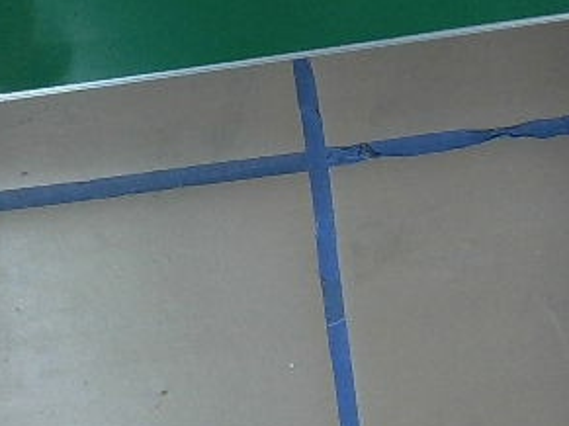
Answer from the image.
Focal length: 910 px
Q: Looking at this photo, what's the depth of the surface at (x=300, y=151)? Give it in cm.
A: roughly 45.6 centimetres
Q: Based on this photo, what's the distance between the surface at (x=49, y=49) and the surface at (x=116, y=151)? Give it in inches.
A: roughly 3.5 inches
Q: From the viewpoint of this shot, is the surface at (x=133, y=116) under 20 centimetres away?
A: no
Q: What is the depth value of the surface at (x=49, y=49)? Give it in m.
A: roughly 0.378 metres
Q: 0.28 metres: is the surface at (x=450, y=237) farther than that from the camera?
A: yes
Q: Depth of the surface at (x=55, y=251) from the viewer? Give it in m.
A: roughly 0.462 metres
